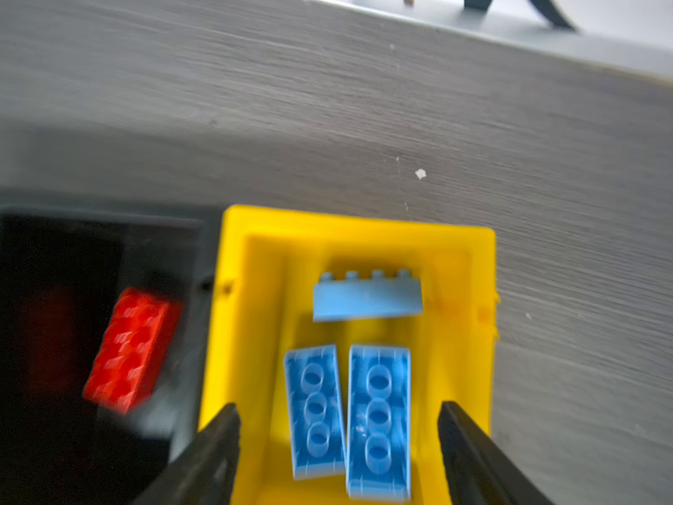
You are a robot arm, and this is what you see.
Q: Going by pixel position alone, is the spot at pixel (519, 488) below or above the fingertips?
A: Below
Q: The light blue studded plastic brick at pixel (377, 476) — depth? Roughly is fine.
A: 0.14 m
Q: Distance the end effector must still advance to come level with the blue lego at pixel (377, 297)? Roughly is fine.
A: 0.07 m
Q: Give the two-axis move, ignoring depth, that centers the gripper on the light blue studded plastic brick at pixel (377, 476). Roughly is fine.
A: Right by 0.02 m; down by 0.07 m
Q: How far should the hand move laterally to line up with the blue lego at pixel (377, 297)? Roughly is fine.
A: Right by 0.02 m
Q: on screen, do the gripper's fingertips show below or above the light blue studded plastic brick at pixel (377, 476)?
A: Above
